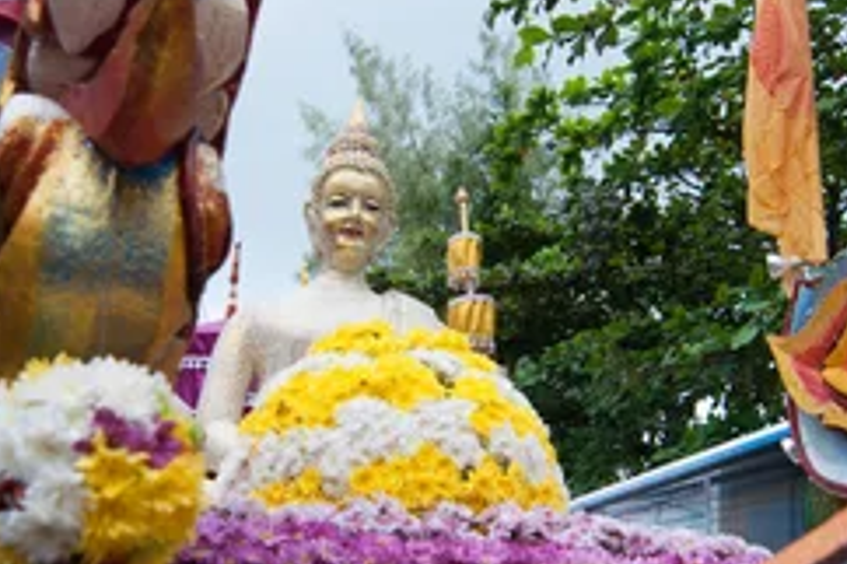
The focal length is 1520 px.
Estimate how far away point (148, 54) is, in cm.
151.7
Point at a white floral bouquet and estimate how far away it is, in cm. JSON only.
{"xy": [85, 467], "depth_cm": 131.3}
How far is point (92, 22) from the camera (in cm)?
151.9
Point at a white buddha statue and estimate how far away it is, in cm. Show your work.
Location: (323, 296)
Edges: (208, 457), (386, 169)
Size in pixels = √((386 - 208)² + (457 - 169)²) = 339 px
Physical size ≈ 75.7 cm
Distance from the camera = focal length × physical size / size in pixels = 1520 × 75.7 / 339 = 339.4 cm
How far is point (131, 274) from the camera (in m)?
1.581
